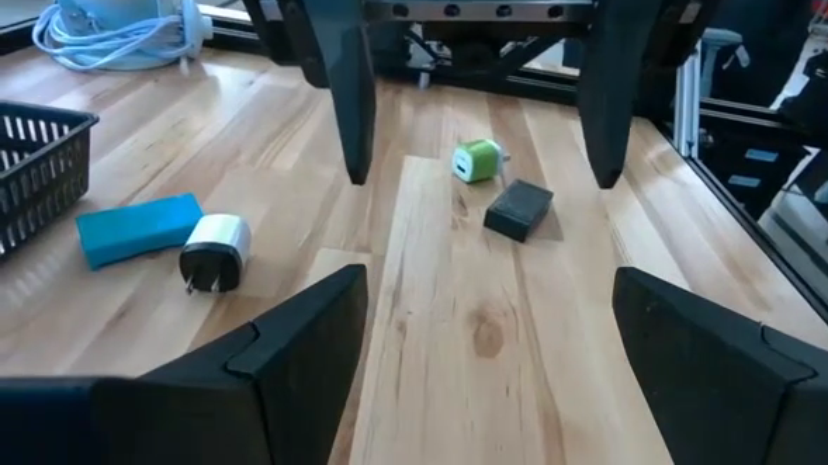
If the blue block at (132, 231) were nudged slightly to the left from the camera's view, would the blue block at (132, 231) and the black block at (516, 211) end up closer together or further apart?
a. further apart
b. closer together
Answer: a
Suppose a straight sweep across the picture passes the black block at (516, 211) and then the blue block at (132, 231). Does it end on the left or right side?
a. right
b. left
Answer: b
